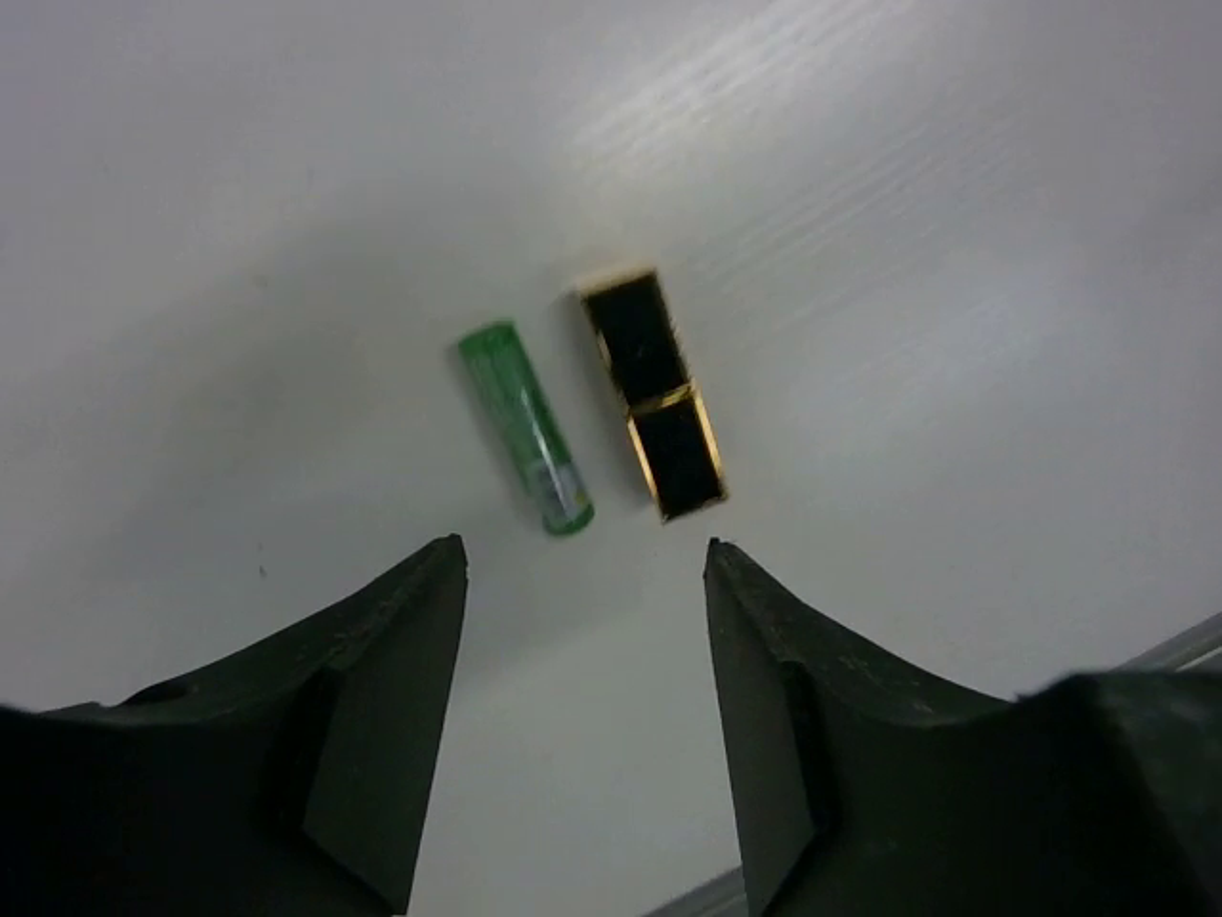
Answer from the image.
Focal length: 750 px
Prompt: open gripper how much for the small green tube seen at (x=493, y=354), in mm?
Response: 16 mm

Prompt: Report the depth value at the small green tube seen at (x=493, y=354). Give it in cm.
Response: 22.4 cm

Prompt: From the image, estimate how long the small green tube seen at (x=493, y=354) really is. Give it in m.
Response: 0.068 m

